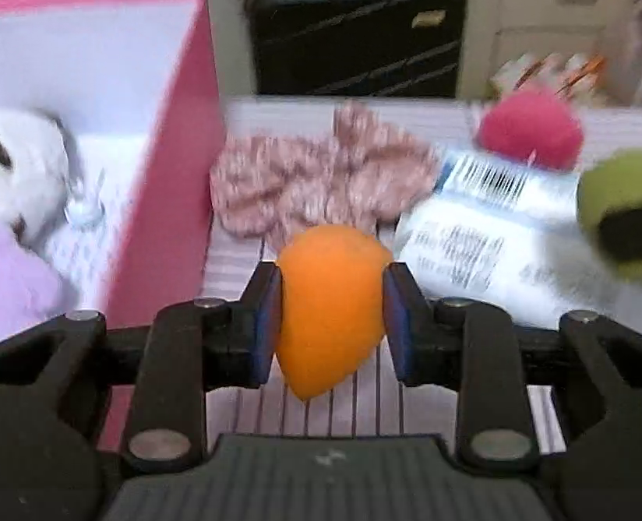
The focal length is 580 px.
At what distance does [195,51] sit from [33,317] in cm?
15.1

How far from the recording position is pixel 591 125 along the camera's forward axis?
0.380 m

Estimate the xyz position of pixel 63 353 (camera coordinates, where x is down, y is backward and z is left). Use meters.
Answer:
(0.016, -0.085, 0.040)

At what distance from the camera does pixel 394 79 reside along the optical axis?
0.932 m

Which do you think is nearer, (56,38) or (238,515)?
(238,515)

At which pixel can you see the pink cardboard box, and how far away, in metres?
[163, 143], 0.214 metres

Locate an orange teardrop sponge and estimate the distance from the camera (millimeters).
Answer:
[330,315], 158 millimeters

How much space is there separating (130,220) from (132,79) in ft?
0.616

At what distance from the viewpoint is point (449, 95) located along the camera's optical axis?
974mm

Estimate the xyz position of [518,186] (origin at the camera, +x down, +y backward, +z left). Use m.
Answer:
(-0.037, -0.300, -0.106)

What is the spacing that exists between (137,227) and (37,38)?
0.674ft

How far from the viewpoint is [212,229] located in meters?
0.324

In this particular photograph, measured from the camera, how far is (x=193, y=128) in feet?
0.877

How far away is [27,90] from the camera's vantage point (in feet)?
1.103

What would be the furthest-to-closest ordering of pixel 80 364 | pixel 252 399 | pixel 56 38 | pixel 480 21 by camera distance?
pixel 480 21 > pixel 56 38 > pixel 252 399 > pixel 80 364

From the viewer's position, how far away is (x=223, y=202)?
0.966ft

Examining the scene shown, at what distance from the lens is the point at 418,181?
0.963 ft

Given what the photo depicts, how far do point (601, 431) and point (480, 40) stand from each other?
47.77 inches

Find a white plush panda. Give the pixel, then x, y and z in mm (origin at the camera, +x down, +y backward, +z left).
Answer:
(3, 159), at (-45, -262, 162)

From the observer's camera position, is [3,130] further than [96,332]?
Yes
